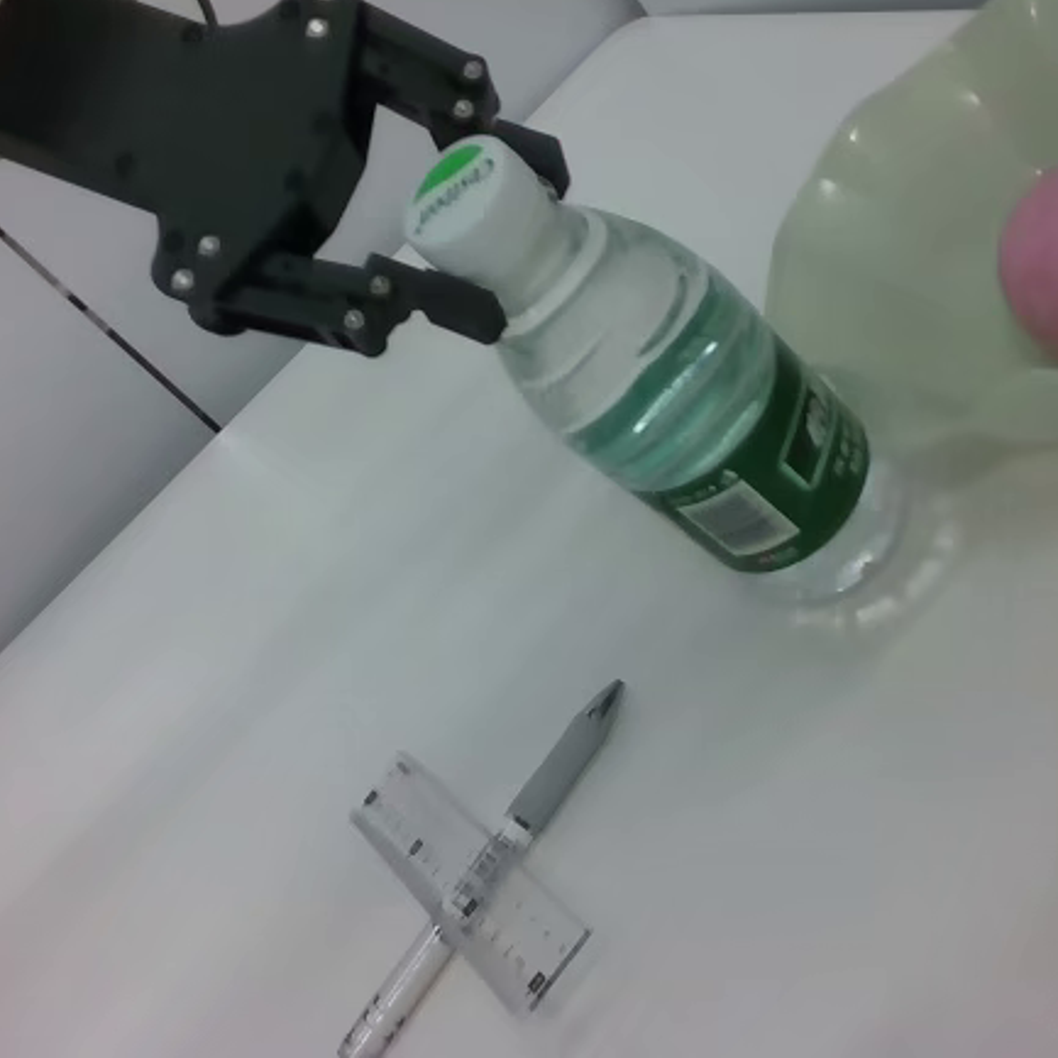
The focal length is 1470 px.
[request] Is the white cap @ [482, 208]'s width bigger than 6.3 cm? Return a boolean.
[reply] False
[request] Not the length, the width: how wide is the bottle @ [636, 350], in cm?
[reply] I'd put it at 5.9 cm.
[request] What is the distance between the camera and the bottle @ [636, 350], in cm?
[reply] Around 37.1 cm.
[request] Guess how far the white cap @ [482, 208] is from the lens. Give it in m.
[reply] The depth is 0.354 m.
